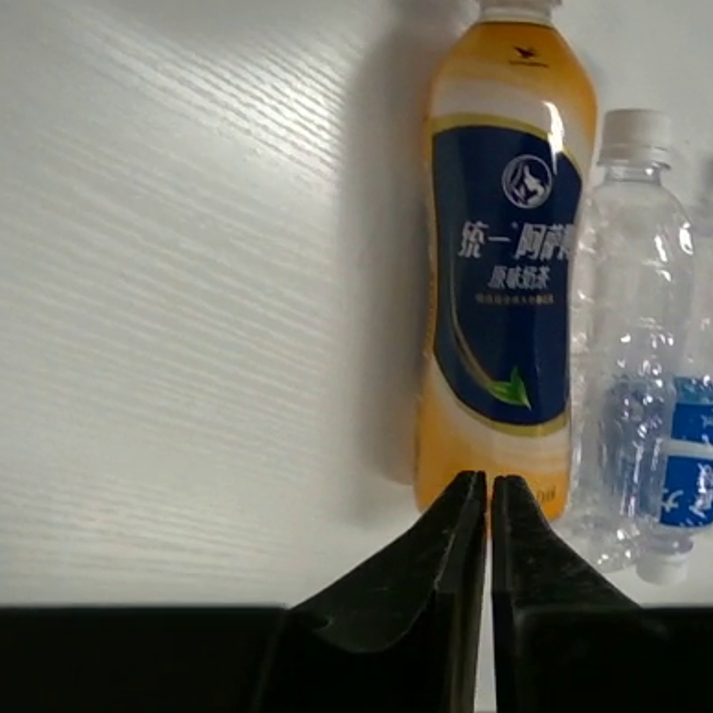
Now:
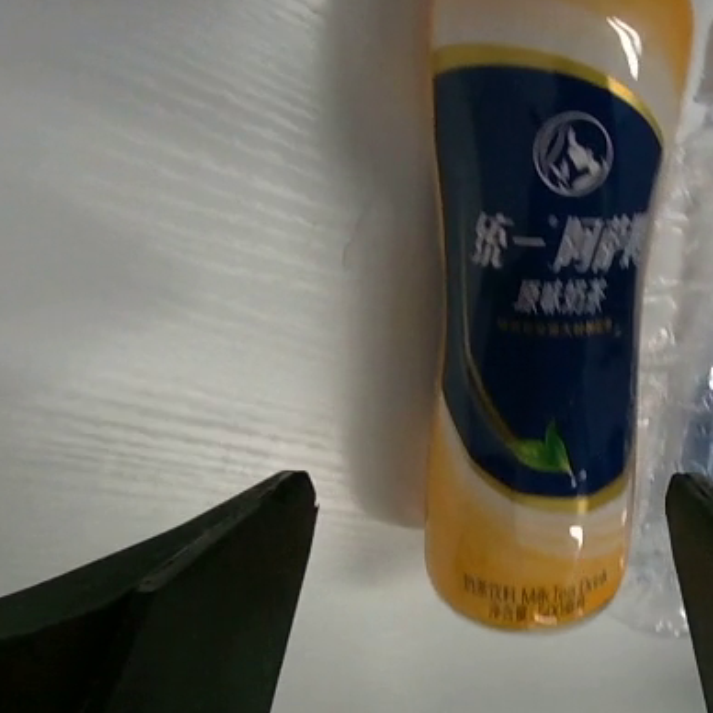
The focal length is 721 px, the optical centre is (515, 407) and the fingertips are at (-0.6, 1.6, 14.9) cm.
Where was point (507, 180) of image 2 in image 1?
[484, 198]
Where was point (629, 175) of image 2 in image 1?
[562, 198]
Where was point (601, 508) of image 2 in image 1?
[552, 435]
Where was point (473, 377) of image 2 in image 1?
[458, 338]
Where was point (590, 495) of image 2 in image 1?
[544, 423]
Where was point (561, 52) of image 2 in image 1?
[519, 118]
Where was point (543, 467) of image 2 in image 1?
[510, 401]
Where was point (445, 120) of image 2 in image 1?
[440, 161]
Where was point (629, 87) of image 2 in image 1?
[560, 143]
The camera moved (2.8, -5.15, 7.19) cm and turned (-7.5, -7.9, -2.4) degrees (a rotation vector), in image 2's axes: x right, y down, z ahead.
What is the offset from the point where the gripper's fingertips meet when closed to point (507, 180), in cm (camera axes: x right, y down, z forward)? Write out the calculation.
Match in image 1: (484, 198)
Lens distortion: small
With the camera's turn undone = (484, 198) rotated by (7.5, 7.9, 2.4) degrees = (596, 91)
Shift in x = 596 − 507 = 89 px
Pixels from centre = 596 − 515 = 81 px
Depth = (focal length × move right − pixels from centre × move ahead) ÷ shift = (721 × 2.8 − 81 × 7.19) ÷ 89 = (2018.8 − 582.39) ÷ 89 = 1436.41 ÷ 89 = 16.1 cm
Right of the camera = (x − centre x) × depth ÷ focal length = (507 − 515) × 16.1 ÷ 721 = -0.2 cm
Down from the camera = (y − centre y) × depth ÷ focal length = (180 − 407) × 16.1 ÷ 721 = -5.1 cm
From the fingertips = (right, down, depth) − fingertips = (-0.2, -5.1, 16.1) − (-0.6, 1.6, 14.9) = (0.4, -6.7, 1.2) cm
Between the fingers? no
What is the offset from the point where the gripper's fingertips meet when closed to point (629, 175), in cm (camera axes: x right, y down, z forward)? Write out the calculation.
Match in image 1: (562, 198)
Lens distortion: small
With the camera's turn undone = (562, 198) rotated by (7.5, 7.9, 2.4) degrees = (680, 90)
Shift in y = 90 − 175 = -85 px
Pixels from centre = 90 − 407 = -317 px
Depth = (focal length × move down − pixels from centre × move ahead) ÷ shift = (721 × (-5.15) − (-317) × 7.19) ÷ (-85) = (-3713.15 − (-2279.23)) ÷ (-85) = -1433.92 ÷ (-85) = 16.9 cm
Right of the camera = (x − centre x) × depth ÷ focal length = (629 − 515) × 16.9 ÷ 721 = 2.7 cm
Down from the camera = (y − centre y) × depth ÷ focal length = (175 − 407) × 16.9 ÷ 721 = -5.4 cm
From the fingertips = (right, down, depth) − fingertips = (2.7, -5.4, 16.9) − (-0.6, 1.6, 14.9) = (3.3, -7.0, 2.0) cm
Between the fingers? no
